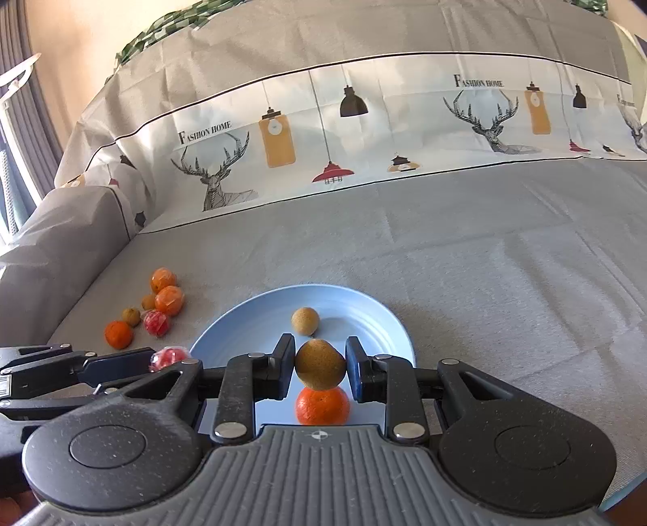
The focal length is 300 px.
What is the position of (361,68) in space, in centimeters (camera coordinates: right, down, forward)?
(8.4, -41.4, 51.3)

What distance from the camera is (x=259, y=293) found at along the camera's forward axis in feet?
1.166

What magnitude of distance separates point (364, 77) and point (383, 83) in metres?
0.041

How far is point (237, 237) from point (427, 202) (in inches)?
11.81

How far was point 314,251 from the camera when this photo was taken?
15.48 inches

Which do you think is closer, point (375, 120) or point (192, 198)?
point (375, 120)

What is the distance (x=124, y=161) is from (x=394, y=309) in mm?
684

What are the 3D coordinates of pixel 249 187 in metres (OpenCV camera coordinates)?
(-0.145, -0.173, 0.600)

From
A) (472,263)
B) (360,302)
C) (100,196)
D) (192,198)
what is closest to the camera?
(360,302)

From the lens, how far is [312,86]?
0.534 meters

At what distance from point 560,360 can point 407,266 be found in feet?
0.637

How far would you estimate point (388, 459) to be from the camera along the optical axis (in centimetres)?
4.8

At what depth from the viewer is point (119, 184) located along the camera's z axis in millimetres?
516

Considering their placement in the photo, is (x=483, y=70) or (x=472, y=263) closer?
(x=472, y=263)

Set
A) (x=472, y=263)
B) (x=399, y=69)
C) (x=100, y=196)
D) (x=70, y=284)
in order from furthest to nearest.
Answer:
(x=399, y=69)
(x=100, y=196)
(x=70, y=284)
(x=472, y=263)

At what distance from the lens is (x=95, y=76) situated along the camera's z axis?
1.972 ft

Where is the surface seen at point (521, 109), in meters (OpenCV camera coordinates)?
(0.457, -0.367, 0.503)

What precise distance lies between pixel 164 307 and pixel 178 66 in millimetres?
550

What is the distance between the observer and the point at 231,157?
60.6cm

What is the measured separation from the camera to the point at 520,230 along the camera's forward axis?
0.329 meters

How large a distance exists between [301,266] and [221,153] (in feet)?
1.281

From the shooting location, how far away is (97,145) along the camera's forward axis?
56.6cm

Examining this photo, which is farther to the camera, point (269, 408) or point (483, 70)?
point (483, 70)
